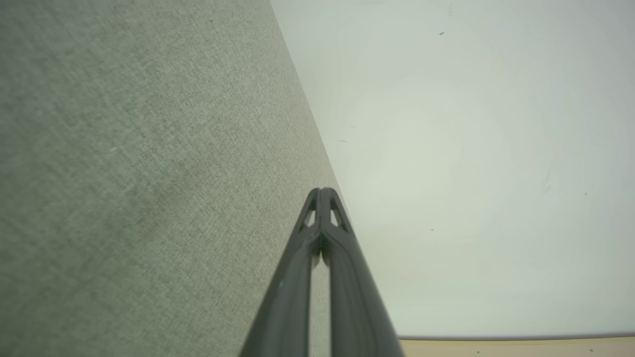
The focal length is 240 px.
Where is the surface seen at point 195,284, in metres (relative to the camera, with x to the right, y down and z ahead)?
(-0.066, 0.062, 0.131)

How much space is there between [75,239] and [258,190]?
0.395 feet

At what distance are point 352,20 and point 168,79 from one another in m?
0.366

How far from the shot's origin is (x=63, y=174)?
0.082 meters

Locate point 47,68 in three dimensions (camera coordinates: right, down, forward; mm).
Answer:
(-94, -36, 79)

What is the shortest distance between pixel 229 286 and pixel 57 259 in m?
0.095

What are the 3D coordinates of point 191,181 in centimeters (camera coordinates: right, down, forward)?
(-6.9, 0.6, 13.4)

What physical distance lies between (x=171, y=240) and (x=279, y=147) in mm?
148

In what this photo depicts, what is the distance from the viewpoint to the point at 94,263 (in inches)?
3.44

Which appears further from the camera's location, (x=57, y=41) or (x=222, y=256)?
(x=222, y=256)

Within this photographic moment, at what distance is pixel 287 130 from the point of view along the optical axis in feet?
0.937

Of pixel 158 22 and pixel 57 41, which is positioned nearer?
pixel 57 41

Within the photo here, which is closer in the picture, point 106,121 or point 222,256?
point 106,121

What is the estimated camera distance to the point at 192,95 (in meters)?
0.141

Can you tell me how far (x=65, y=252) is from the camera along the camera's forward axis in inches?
3.13

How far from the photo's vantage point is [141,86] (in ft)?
0.367

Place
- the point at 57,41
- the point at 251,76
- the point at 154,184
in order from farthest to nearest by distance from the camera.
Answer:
the point at 251,76, the point at 154,184, the point at 57,41

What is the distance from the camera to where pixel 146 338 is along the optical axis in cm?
10.2

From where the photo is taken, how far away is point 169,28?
13.1 centimetres

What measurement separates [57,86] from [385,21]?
0.432 meters

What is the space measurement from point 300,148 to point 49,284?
0.870 feet

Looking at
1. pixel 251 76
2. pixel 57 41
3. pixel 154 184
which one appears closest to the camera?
pixel 57 41

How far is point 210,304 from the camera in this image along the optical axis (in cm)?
13.9
